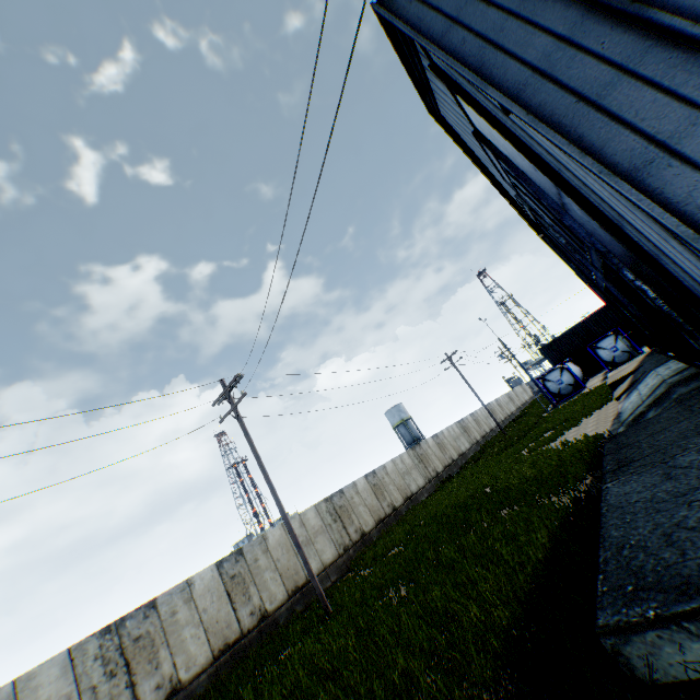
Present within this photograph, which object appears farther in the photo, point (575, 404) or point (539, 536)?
point (575, 404)

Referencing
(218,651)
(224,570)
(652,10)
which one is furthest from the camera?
(224,570)

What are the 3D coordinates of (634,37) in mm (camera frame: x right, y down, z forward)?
(3447, -3778, 4234)

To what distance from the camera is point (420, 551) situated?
12016mm

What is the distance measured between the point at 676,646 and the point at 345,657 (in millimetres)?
6238

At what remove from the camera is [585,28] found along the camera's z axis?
4641 mm

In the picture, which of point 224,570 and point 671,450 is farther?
point 224,570

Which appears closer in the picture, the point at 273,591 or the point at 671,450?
the point at 671,450

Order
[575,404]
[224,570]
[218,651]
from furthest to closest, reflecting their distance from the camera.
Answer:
[575,404] > [224,570] > [218,651]

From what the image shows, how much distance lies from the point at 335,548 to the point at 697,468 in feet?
55.4

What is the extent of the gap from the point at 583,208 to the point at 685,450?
510cm

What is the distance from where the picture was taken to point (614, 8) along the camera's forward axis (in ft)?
14.4

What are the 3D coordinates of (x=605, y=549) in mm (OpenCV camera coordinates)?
(3623, 2832, 4965)

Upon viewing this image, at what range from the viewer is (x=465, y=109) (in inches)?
440

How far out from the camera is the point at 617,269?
33.3 feet

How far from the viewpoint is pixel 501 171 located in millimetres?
14688

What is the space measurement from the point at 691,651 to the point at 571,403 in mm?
25310

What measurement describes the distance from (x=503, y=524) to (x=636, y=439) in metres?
4.09

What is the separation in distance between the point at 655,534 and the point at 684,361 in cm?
1166

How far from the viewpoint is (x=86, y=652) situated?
10781mm

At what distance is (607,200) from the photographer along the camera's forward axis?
6.41m

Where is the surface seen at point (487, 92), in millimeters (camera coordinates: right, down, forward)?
(2133, -4002, 5438)

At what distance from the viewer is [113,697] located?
34.7ft
